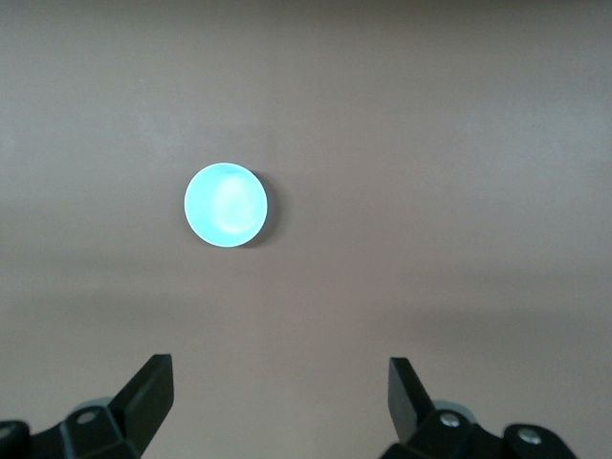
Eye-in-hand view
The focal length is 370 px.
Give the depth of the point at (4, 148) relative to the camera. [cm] Estimated at 58.6 centimetres.
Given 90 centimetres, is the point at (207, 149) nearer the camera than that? yes
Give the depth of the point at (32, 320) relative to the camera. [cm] I'd say 61.6 centimetres.
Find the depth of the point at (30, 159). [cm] It's about 58.5 centimetres away.
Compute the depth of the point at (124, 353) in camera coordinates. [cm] About 61.1 centimetres.
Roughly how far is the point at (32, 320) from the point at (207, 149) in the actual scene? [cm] Roughly 41.8 centimetres in a straight line.
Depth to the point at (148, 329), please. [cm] Its depth is about 60.3 centimetres.
